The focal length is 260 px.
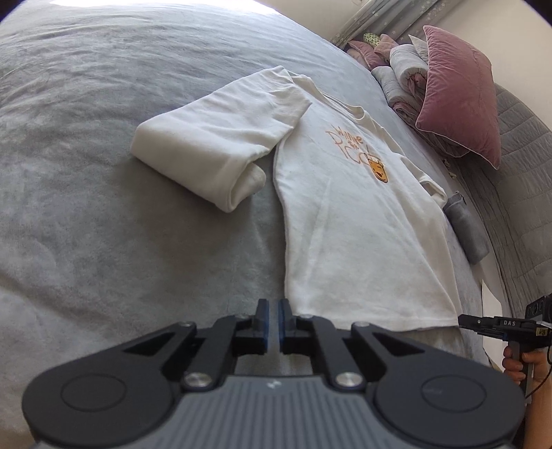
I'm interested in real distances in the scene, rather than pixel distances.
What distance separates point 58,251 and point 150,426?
0.13 metres

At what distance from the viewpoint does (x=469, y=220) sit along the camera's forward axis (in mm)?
542

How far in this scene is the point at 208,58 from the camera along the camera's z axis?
0.31 metres

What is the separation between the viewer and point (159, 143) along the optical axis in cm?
16.2

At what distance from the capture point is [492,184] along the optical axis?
84.5 cm

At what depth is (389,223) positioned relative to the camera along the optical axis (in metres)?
0.30

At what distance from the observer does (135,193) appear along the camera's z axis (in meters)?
0.16

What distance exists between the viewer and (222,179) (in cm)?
16.5

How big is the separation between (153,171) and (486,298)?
2.446 ft

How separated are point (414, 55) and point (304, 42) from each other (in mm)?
646

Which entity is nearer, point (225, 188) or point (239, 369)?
point (239, 369)

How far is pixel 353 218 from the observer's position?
26.6 cm

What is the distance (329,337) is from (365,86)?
1049 mm

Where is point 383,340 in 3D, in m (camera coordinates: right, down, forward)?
(0.041, 0.036, 0.085)

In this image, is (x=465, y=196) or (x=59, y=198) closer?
(x=59, y=198)

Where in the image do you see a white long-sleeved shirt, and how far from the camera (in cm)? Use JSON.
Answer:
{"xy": [345, 214], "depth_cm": 26.0}

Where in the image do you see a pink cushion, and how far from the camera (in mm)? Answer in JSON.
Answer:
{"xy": [459, 100], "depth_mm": 684}

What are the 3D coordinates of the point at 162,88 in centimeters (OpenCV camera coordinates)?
(-12.1, -16.8, 22.5)

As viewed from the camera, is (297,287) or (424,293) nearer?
(297,287)

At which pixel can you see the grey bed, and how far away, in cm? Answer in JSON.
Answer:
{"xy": [103, 241], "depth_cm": 13.3}
